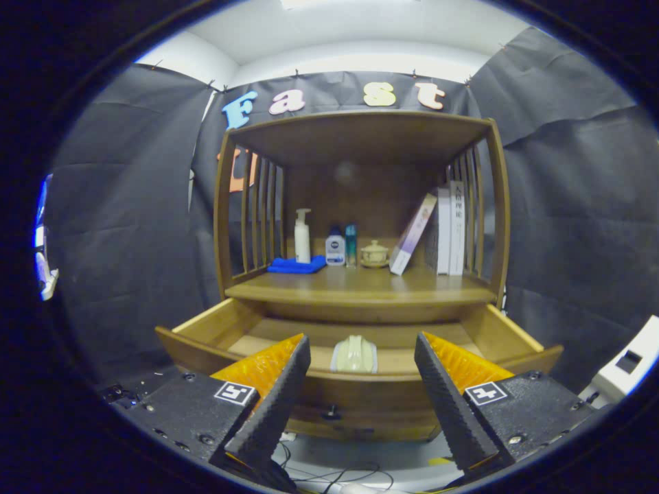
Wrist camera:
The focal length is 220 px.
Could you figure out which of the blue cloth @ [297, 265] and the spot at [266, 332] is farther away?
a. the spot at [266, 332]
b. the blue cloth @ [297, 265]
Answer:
b. the blue cloth @ [297, 265]
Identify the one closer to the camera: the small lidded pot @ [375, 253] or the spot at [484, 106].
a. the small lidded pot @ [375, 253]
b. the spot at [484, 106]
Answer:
a. the small lidded pot @ [375, 253]
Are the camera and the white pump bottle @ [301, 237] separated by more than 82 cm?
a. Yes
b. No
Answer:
b. No
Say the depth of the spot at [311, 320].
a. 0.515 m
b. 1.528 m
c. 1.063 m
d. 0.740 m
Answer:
a. 0.515 m
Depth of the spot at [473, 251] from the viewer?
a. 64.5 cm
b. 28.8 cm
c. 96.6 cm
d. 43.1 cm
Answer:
d. 43.1 cm
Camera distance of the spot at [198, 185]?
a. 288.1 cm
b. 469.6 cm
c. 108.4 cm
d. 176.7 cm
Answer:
c. 108.4 cm
